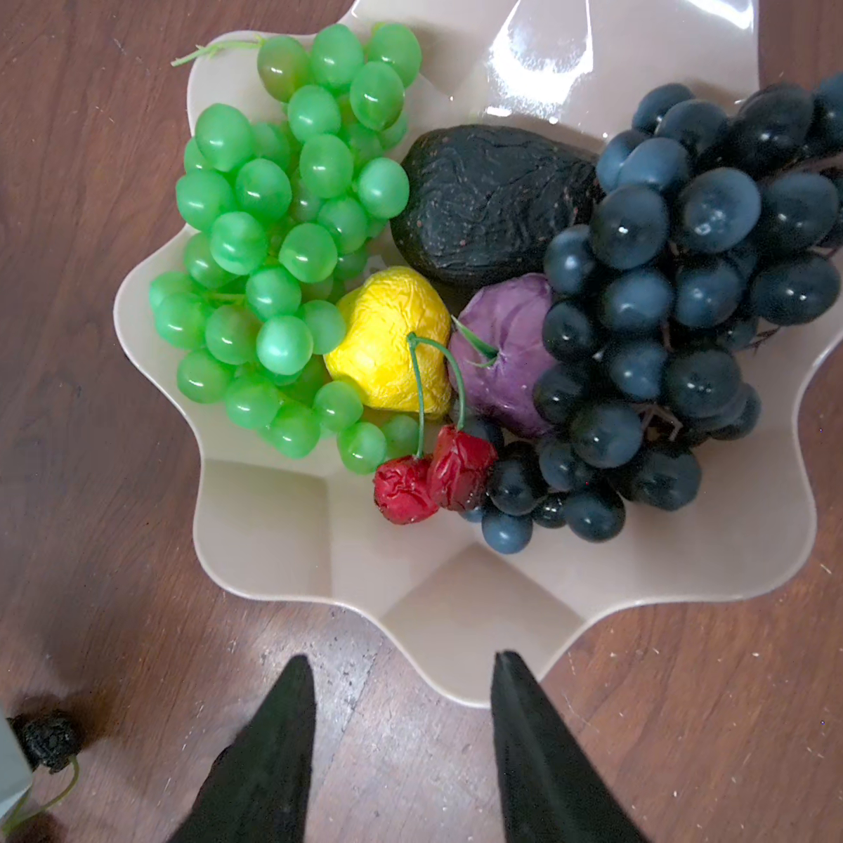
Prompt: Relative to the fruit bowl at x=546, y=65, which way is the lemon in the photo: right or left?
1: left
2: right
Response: 1

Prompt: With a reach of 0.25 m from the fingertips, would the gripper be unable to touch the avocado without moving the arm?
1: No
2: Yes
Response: 1

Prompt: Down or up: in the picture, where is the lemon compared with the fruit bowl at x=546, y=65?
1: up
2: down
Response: 2

